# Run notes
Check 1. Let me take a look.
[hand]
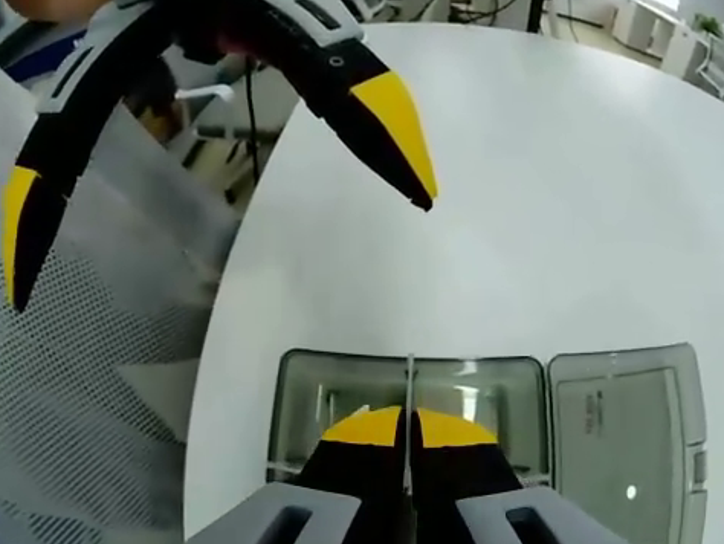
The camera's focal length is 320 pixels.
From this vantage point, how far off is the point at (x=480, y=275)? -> 19.4 cm
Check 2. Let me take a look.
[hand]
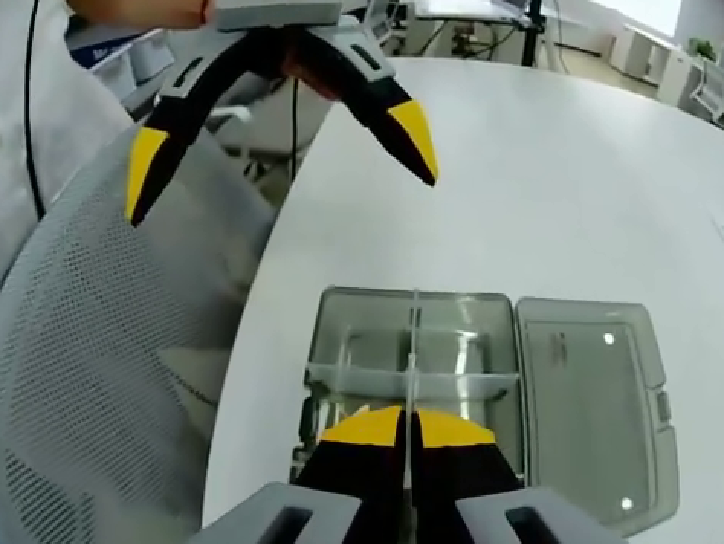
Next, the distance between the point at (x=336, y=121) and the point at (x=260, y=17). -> 28.8 cm
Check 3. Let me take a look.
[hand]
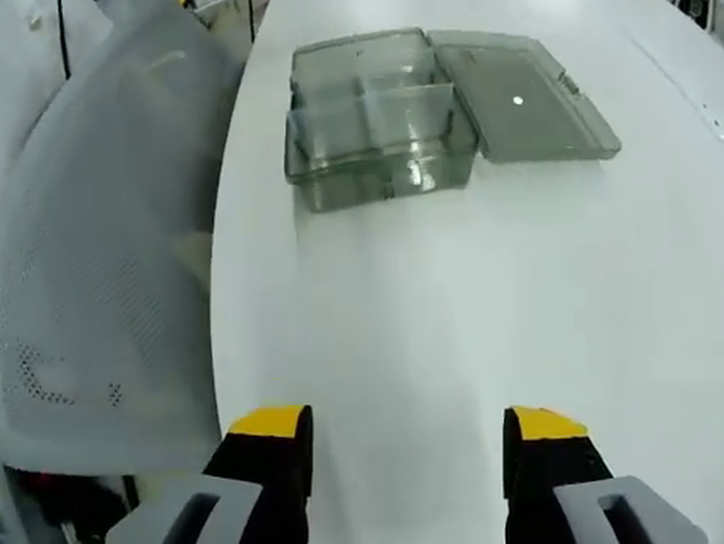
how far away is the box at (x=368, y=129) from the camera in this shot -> 21.0 cm
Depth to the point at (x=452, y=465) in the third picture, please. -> 14.6 cm
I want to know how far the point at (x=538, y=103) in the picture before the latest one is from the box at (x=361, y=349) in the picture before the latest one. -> 48.4 cm
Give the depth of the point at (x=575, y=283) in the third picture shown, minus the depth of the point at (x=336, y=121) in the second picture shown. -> -25.0 cm
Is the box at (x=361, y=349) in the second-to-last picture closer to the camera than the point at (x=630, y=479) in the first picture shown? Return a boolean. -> false
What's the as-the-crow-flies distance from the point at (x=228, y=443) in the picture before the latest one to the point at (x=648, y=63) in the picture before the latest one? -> 510.4 cm
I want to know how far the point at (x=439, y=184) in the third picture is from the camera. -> 19.5 cm
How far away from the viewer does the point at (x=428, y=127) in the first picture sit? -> 27.9 cm
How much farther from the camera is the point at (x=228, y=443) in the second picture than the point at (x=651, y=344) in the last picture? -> 4.5 cm
